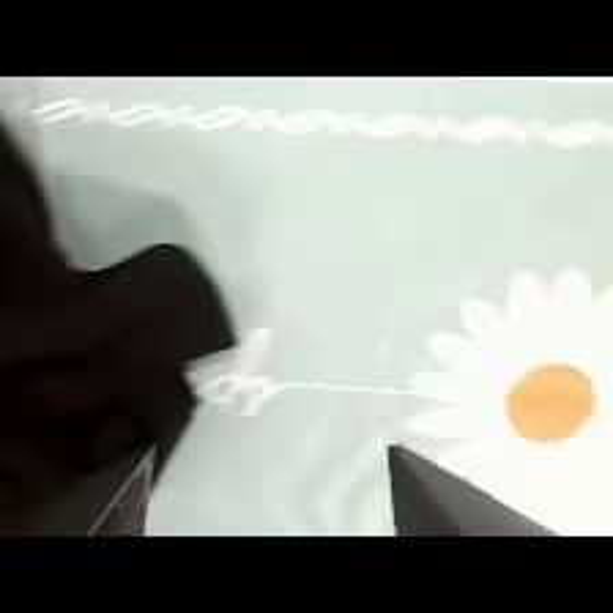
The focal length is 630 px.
Prompt: Estimate the distance between the camera and the point at x=556, y=160. Tell me briefly.
Response: It's roughly 25.7 centimetres from the lens.

Prompt: Could you estimate how far the point at x=483, y=452 is from the camera? Tell me briefly.
Response: Its depth is about 29.7 centimetres.

Prompt: How far away does the point at x=433, y=184 sit from the point where this was shot? Tell me briefly.
Response: Somewhere near 26.6 centimetres.

Prompt: Compute the depth of the point at x=160, y=162 in camera coordinates. Tell me briefly.
Response: 27.9 centimetres from the camera.

Prompt: Tell me how far into the scene the point at x=302, y=357 sits, measured from the camera. Tell me briefly.
Response: I'd say 29.5 centimetres.

Prompt: what is distance of the point at x=280, y=261 to the camera
Tell me briefly.
Response: The depth is 28.9 centimetres.

Prompt: How far from the camera would you say the point at x=275, y=187 is? Tell me briefly.
Response: 27.8 centimetres or so.

